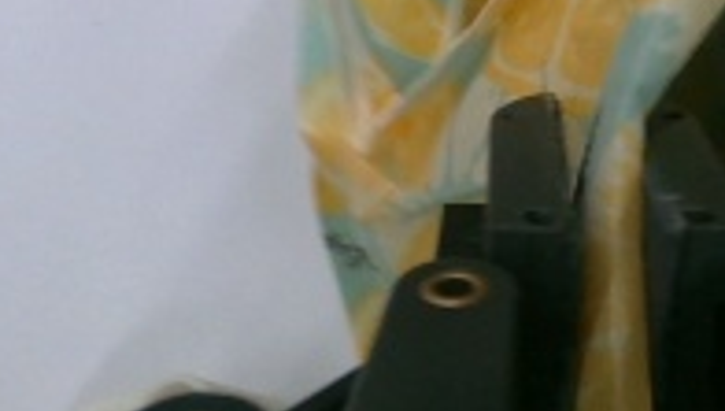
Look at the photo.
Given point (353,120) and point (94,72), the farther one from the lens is point (94,72).
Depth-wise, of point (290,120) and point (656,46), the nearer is point (656,46).
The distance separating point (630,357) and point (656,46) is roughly 0.038 m.
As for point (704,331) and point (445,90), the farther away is point (445,90).
